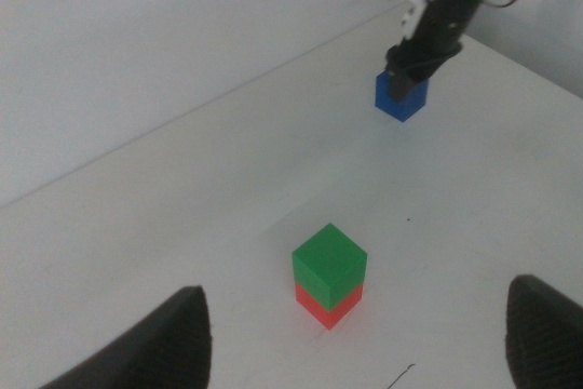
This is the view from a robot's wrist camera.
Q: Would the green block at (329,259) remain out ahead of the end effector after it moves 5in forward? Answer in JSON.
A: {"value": true}
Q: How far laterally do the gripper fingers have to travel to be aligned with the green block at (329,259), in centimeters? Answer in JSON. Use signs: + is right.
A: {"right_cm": -1.8}
